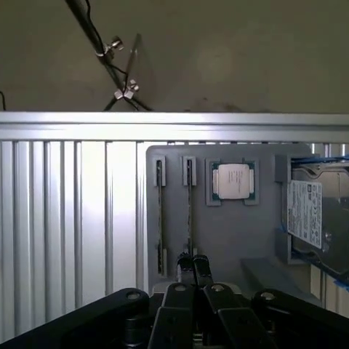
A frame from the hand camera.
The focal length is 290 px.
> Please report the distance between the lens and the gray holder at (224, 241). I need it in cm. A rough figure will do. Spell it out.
thirty-six centimetres
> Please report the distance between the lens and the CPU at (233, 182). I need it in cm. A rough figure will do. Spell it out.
thirty-four centimetres
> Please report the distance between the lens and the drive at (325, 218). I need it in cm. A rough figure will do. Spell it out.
twenty-six centimetres
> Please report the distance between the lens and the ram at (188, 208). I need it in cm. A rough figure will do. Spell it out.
thirty-five centimetres
